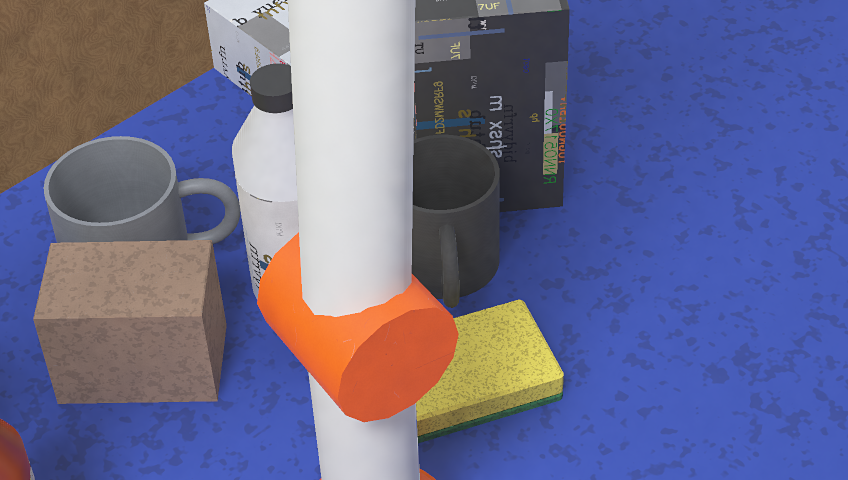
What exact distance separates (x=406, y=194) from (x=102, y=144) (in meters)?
0.40

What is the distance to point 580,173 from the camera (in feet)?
3.85

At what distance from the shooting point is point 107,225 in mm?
1036

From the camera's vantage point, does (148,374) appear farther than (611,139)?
No

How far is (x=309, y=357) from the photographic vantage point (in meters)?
0.79

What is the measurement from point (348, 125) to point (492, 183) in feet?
1.20

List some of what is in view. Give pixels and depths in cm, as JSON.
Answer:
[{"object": "mug", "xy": [457, 232], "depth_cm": 105.2}, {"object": "sponge", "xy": [491, 373], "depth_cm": 101.6}]

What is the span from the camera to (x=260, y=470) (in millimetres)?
1001

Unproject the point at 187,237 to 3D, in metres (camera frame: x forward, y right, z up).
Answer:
(1.106, -0.155, 0.002)

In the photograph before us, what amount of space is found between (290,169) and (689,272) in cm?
27.9

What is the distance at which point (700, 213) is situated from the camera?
1142 millimetres

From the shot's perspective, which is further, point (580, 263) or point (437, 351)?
point (580, 263)

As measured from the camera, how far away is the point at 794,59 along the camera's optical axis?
1.25 meters

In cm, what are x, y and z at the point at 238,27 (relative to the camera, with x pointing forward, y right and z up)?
(120.3, -13.2, 15.1)

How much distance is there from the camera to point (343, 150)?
0.71m

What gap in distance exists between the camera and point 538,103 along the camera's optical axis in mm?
1083

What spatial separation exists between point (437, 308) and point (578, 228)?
1.205ft

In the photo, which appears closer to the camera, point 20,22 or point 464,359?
point 464,359
